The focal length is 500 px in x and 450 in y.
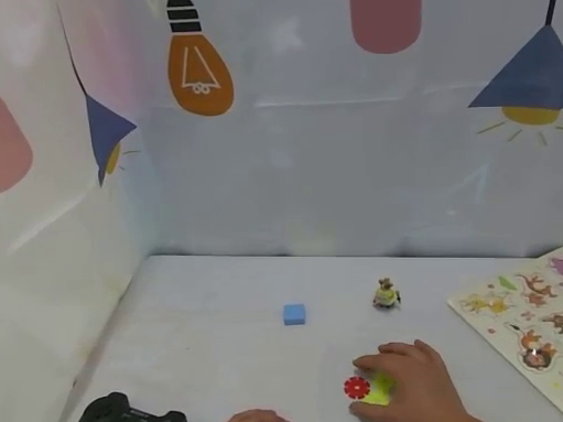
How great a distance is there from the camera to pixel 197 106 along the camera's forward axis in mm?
690

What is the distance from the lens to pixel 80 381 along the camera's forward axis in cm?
69.8

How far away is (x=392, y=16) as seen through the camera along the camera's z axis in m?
0.558

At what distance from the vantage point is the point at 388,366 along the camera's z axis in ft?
1.893

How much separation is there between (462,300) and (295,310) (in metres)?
0.238

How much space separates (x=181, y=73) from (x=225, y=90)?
0.220ft

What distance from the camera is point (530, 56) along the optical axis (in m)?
0.576

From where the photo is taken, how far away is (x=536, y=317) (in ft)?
2.210

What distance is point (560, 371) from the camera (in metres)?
0.608

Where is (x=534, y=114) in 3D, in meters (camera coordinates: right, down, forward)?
(0.314, -0.133, 0.625)

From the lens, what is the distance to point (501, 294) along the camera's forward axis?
2.332ft

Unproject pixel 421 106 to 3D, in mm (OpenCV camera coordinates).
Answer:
(175, -145, 630)

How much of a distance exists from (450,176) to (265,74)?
0.300 meters

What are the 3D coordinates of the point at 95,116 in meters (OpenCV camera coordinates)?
(-0.239, -0.135, 0.652)

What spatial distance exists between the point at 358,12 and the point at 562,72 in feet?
0.817

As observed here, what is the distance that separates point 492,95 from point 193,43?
1.239ft

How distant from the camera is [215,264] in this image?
34.38 inches
